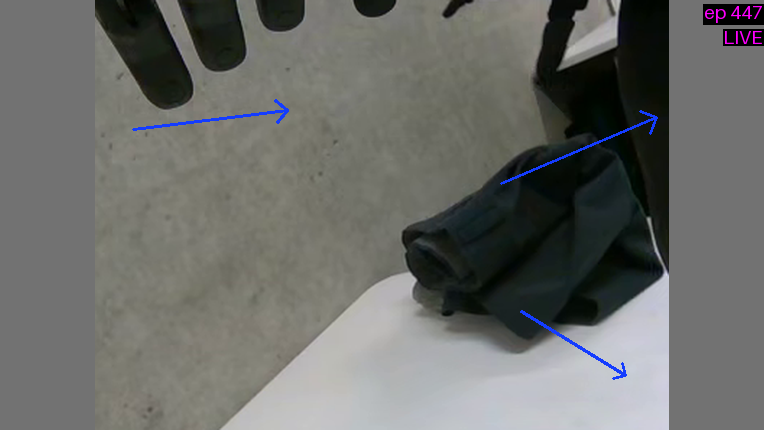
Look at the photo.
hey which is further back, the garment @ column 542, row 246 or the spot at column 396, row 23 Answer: spot at column 396, row 23
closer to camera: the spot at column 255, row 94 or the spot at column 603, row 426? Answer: spot at column 603, row 426
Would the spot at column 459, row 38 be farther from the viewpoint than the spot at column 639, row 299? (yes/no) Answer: yes
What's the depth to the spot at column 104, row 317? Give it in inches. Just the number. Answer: 25.2
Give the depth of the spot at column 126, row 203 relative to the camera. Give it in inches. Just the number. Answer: 27.1
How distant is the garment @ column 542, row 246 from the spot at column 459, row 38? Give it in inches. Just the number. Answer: 38.0
